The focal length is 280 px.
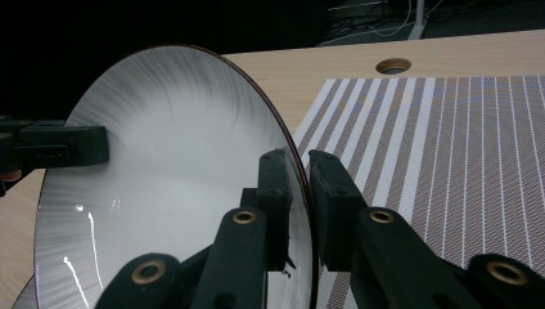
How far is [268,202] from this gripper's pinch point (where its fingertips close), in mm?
41

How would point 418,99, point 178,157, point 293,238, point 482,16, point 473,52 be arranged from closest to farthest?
point 293,238 → point 178,157 → point 418,99 → point 473,52 → point 482,16

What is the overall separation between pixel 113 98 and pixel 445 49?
17.68 inches

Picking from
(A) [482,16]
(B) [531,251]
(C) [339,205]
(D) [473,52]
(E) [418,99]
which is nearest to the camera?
(C) [339,205]

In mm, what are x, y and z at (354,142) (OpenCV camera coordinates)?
(95, -14, 324)

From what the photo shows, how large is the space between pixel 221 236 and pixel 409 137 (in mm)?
295

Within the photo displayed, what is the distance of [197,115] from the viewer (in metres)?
0.15

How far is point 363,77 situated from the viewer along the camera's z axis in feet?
1.37

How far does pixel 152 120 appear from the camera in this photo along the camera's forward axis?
166 millimetres

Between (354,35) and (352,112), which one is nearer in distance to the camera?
(352,112)

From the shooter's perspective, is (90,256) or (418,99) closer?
(90,256)

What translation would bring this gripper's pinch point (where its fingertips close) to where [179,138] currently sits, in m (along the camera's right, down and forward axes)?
(-0.062, -0.016, 0.048)

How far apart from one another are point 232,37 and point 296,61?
1294 mm

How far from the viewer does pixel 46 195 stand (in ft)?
0.56

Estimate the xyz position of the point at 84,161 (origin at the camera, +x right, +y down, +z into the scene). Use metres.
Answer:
(-0.112, 0.004, 0.165)

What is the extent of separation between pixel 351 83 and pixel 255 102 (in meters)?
0.34

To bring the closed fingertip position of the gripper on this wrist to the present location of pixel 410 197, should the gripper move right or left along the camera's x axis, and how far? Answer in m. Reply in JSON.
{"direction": "right", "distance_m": 0.117}

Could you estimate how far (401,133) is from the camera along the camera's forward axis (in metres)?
0.31

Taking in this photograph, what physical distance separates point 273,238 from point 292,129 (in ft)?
1.01

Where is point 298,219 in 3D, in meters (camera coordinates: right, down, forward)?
(0.009, 0.022, 0.093)

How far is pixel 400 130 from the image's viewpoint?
1.041ft

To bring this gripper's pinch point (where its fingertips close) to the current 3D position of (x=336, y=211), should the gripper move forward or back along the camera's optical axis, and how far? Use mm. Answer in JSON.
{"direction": "back", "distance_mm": 39}

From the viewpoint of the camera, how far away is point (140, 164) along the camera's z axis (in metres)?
0.17

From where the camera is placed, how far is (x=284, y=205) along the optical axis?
7.3 centimetres

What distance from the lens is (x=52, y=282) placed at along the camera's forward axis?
16.1 cm

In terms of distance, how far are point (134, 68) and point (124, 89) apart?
0.02 m

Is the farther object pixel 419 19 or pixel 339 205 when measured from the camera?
pixel 419 19
